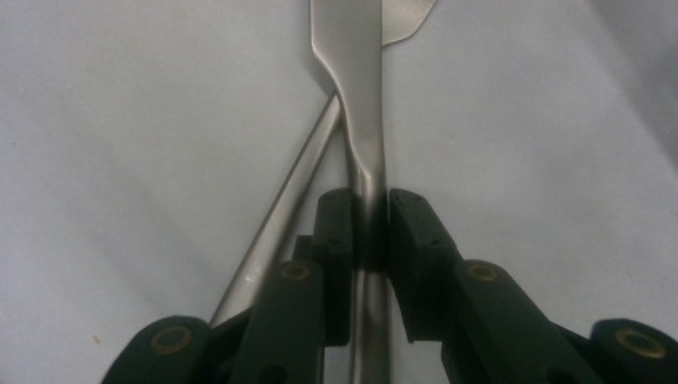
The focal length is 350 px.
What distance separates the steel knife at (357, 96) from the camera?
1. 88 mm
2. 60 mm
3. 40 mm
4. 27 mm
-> 1. 88 mm
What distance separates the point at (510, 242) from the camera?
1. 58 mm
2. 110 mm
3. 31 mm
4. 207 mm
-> 2. 110 mm
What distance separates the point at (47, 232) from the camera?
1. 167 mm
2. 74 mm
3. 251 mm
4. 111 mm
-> 4. 111 mm
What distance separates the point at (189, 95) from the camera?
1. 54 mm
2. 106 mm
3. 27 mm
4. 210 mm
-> 2. 106 mm
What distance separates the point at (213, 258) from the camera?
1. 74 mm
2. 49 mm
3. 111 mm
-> 3. 111 mm
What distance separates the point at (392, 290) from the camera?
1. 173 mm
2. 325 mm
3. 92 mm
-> 3. 92 mm
